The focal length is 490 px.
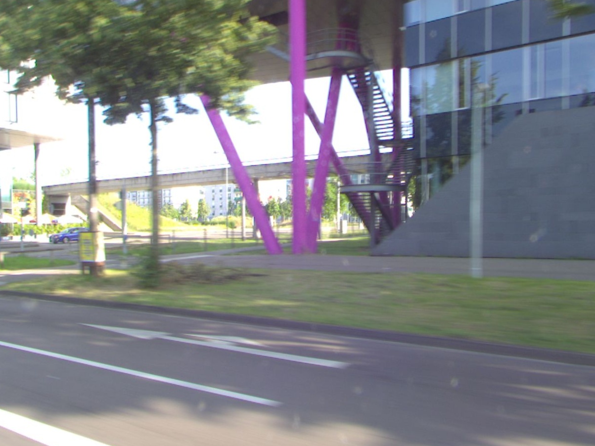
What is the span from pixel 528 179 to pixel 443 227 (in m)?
3.31

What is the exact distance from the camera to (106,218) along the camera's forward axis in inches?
2782

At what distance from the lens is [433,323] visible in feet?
24.9

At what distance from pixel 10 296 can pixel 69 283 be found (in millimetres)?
1375

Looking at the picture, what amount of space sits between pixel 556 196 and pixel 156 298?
45.6ft

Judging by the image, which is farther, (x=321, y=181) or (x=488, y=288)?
(x=321, y=181)

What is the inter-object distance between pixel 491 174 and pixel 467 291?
8528 mm

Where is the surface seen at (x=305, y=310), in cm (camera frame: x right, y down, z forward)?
(14, 151, 871)

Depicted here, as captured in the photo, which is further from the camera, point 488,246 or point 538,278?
point 488,246

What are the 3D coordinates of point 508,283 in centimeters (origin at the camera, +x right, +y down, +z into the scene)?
(507, 140, 1200)

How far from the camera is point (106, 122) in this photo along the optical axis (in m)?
12.9

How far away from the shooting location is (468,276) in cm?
1235

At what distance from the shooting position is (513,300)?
9844 mm

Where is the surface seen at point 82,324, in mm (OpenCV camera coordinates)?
(-3654, 1648, 8032)

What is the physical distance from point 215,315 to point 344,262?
10.4 metres

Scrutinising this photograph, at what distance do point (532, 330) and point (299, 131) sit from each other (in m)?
16.4

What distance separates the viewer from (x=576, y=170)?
16.8 meters

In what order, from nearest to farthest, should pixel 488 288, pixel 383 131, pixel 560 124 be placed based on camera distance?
1. pixel 488 288
2. pixel 560 124
3. pixel 383 131

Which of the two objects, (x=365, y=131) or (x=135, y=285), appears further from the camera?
(x=365, y=131)

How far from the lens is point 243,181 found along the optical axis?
2379cm

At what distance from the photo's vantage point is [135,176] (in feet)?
190

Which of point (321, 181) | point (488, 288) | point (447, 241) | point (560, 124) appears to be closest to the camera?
point (488, 288)

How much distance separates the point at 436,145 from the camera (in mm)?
21455
